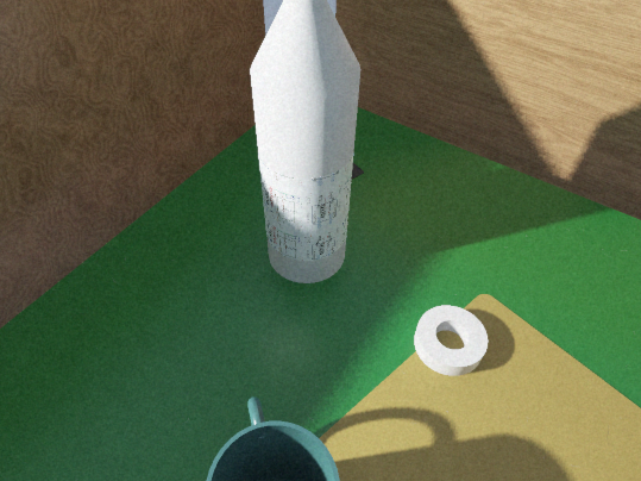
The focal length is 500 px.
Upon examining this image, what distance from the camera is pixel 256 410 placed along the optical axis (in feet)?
1.182

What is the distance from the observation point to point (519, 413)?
1.519 ft

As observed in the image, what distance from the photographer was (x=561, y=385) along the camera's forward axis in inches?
18.97

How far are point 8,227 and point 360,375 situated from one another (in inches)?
16.63

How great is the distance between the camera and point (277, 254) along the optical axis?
1.750 ft

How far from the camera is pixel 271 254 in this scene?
548 millimetres

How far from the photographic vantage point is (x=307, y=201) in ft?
1.497

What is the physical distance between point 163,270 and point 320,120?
275 mm

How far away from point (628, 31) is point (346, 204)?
0.404 meters

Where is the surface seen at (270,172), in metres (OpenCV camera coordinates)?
(-0.044, -0.061, 0.446)

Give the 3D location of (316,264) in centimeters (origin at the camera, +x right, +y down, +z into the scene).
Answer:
(-0.4, 2.5, 53.1)

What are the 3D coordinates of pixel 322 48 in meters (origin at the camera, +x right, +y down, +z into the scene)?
(0.001, -0.139, 0.365)

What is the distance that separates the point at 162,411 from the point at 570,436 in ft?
1.199

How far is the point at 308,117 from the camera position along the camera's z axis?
38.7cm

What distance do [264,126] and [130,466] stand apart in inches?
12.16

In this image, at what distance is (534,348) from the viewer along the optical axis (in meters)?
0.506

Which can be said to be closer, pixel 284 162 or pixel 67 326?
pixel 284 162

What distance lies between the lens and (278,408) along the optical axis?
0.462 meters

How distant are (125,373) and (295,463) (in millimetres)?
194
